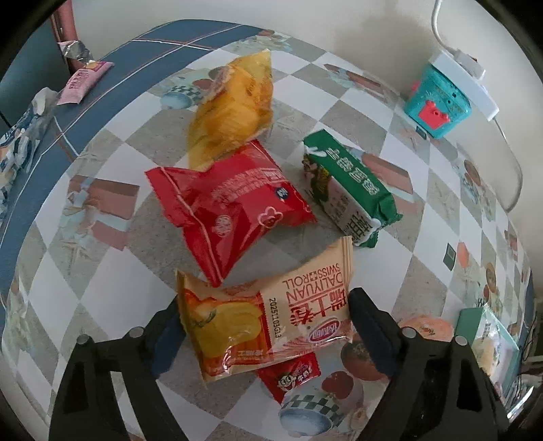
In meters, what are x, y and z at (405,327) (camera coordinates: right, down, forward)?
(0.059, 0.041, 0.070)

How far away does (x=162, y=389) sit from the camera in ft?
0.312

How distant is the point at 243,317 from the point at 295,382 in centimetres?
5.5

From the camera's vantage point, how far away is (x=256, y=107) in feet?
0.398

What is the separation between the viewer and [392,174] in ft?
0.554

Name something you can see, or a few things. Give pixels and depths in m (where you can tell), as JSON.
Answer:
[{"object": "red packet", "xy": [231, 207], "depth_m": 0.087}, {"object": "pink sachet", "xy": [83, 83]}, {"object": "green packet", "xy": [350, 190], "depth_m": 0.104}, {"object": "yellow packet", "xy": [234, 105], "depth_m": 0.111}, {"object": "Swiss roll packet", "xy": [268, 315], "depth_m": 0.087}, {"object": "small red sachet", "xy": [288, 373], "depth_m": 0.096}]

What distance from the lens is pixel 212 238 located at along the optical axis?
8.8 centimetres

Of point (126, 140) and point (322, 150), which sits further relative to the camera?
point (126, 140)

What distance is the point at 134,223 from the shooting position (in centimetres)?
12.4

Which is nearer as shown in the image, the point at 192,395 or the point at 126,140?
the point at 192,395

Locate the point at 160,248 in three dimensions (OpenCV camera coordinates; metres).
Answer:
(-0.072, 0.010, 0.123)

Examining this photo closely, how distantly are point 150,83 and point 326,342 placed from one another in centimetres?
29.9

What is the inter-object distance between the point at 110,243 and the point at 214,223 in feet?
0.313

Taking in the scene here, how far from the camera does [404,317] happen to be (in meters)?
0.132

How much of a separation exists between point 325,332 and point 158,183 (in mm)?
112

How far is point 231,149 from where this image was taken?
0.123 m

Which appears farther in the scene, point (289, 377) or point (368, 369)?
point (368, 369)

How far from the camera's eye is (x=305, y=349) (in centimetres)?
9.1
